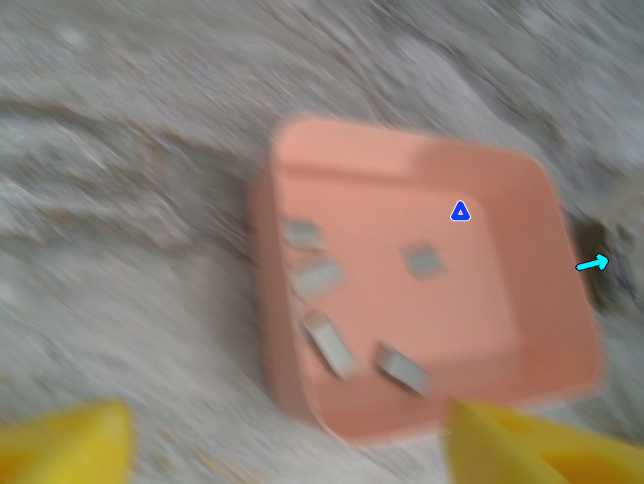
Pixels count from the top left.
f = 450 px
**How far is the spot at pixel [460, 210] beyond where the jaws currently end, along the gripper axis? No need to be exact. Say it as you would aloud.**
twenty centimetres

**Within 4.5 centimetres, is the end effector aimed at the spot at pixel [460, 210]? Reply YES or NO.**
NO

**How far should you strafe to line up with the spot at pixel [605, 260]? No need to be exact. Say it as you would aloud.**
twenty-two centimetres to the right

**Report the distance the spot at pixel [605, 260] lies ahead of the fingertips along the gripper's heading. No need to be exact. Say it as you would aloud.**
twenty-one centimetres

